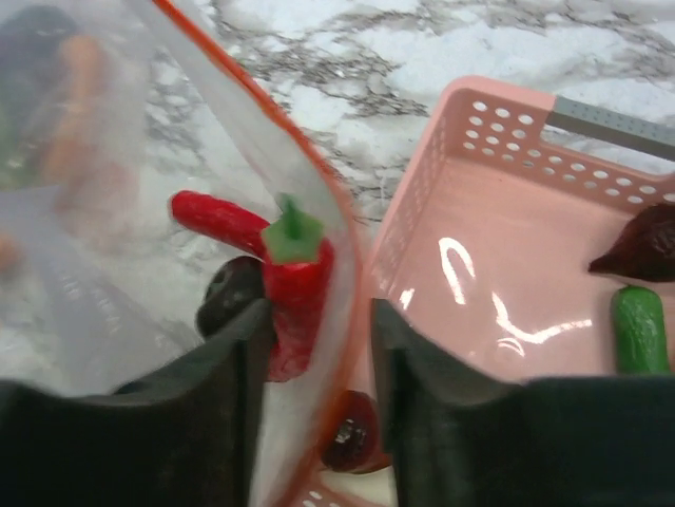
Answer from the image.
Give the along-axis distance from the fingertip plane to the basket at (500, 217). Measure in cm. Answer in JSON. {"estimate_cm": 13.8}
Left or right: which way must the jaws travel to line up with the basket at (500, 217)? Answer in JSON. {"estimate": "right"}
